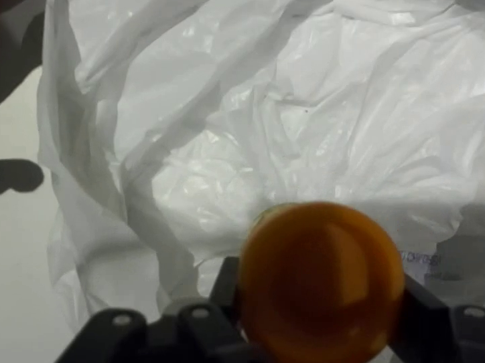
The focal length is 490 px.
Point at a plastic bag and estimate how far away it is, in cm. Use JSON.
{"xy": [419, 97], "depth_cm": 25.6}
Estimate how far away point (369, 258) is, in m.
0.148
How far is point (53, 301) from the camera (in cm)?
28.6
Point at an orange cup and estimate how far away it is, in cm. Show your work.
Location: (320, 264)
Endpoints: (238, 289), (403, 289)
Span in pixels = 403 − 238 = 165 px
True span ≈ 4.9 cm
Depth = focal length × true span ÷ span in pixels = 490 × 4.9 ÷ 165 = 14.6 cm
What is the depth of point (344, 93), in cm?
25.6
